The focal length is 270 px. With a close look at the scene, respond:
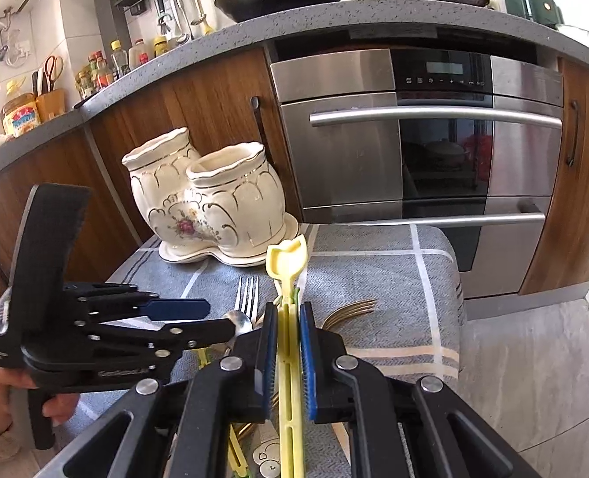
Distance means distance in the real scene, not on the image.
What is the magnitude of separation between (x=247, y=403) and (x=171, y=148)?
0.251 m

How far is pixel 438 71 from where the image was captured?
1.120 ft

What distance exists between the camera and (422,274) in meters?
0.230

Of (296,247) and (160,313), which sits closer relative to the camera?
(296,247)

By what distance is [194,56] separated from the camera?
14.15 inches

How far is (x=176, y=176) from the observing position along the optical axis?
25.1cm

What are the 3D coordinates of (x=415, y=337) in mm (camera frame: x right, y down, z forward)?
(92, 73, 180)

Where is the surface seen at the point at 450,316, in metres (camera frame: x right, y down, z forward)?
(0.129, 0.063, 0.190)

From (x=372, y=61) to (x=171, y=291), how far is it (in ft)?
1.461

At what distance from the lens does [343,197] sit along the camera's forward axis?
517mm

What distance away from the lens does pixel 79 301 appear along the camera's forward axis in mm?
138

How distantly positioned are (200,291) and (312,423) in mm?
184

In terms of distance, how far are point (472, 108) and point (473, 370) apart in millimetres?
638

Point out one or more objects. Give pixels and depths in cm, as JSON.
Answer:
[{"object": "yellow plastic utensil", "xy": [286, 265], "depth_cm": 14.6}, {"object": "steel oven", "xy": [421, 155], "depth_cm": 43.8}]

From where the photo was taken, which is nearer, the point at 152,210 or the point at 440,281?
the point at 440,281

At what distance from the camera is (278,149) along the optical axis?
47.7 centimetres

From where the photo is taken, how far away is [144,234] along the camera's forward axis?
66.3 centimetres

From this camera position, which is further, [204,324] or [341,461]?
[204,324]
